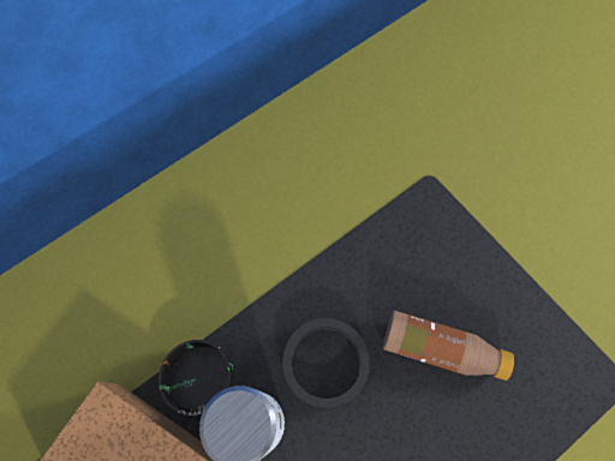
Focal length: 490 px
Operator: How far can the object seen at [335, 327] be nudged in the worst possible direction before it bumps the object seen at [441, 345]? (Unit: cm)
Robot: 1.8 centimetres
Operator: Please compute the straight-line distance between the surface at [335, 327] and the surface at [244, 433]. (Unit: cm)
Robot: 16.7 centimetres
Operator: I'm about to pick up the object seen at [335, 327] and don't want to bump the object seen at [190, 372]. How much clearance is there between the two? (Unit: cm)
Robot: 5.5 centimetres
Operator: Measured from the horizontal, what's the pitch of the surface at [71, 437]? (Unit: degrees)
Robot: 0°
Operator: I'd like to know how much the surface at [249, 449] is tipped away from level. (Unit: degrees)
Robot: 0°
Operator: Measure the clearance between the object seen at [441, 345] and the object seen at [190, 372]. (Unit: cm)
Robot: 16.6 centimetres
